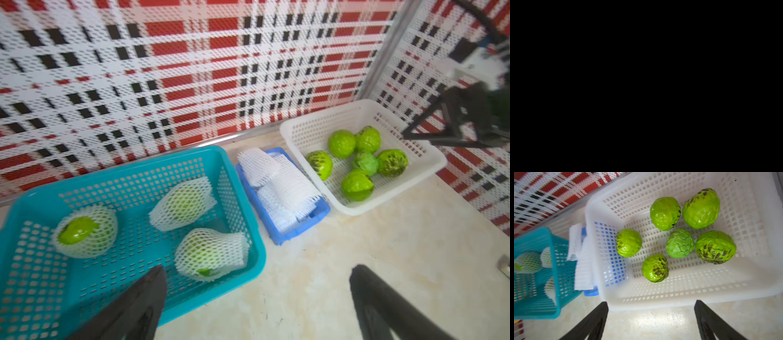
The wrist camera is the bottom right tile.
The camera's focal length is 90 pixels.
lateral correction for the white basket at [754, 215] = right 17.4 cm
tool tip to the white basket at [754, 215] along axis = 10.7 cm
